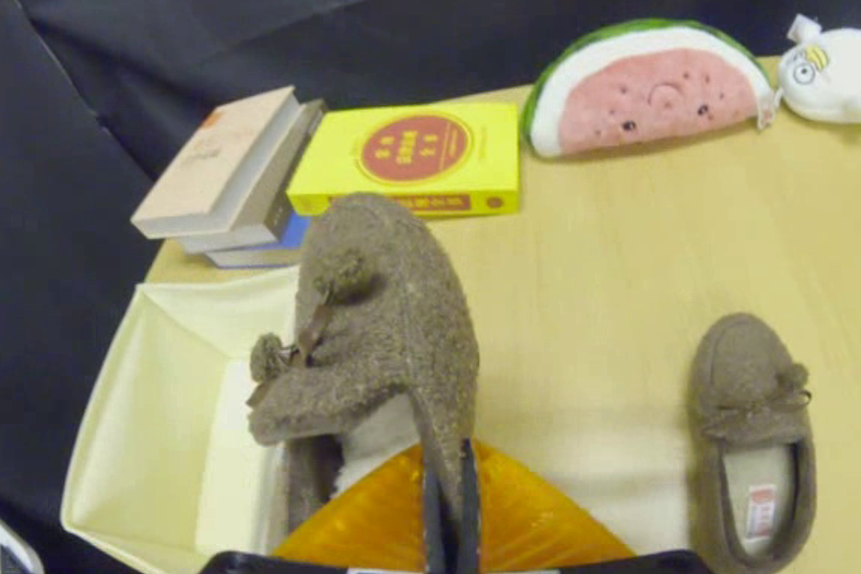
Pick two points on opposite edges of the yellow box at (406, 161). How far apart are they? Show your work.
Physical span ~ 26.4 cm
Opposite edges: (298, 165), (520, 157)
Apparent span = sqrt((520 - 298)**2 + (165 - 157)**2) = 222 px
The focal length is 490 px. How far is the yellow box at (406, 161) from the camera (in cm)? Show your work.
Depth = focal length * physical span / apparent span = 490 * 26.4 / 222 = 58.3 cm
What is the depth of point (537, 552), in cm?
7.4
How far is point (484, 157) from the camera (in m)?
0.55
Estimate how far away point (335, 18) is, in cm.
74.0
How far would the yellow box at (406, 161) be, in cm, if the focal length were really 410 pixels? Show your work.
Depth = focal length * physical span / apparent span = 410 * 26.4 / 222 = 48.8 cm
